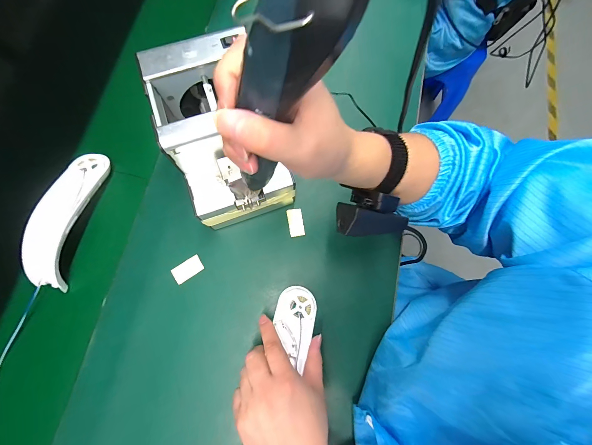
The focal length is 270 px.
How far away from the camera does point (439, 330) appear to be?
25.7 centimetres

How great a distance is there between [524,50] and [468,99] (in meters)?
0.78

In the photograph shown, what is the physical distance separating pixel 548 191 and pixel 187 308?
418mm

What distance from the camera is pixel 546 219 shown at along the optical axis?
0.22 meters

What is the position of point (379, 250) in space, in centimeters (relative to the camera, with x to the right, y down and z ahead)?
(12.1, 4.1, 39.6)

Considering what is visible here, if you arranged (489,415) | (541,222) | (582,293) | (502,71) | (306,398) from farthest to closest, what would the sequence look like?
(502,71) → (306,398) → (541,222) → (489,415) → (582,293)

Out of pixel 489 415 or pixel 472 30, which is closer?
pixel 489 415

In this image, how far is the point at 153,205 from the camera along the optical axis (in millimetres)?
401

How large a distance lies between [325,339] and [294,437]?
0.400 ft

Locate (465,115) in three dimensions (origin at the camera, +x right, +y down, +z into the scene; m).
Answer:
(0.968, -0.612, 1.554)

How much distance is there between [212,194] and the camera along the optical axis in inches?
12.95

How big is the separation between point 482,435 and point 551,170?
0.723 ft

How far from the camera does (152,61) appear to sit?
29.1 centimetres

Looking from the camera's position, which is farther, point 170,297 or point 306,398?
point 170,297

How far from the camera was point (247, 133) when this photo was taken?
155mm

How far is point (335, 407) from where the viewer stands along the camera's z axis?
1.143 ft

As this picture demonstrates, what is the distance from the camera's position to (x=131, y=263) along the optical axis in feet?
1.24

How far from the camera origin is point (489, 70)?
4.431 feet

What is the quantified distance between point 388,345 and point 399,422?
0.255 feet

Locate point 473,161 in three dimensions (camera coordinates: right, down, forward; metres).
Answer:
(0.169, -0.058, 0.260)

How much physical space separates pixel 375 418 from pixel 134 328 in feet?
1.04

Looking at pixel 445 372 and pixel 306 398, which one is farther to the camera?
pixel 306 398

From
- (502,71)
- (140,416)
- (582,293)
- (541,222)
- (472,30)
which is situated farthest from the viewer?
(502,71)
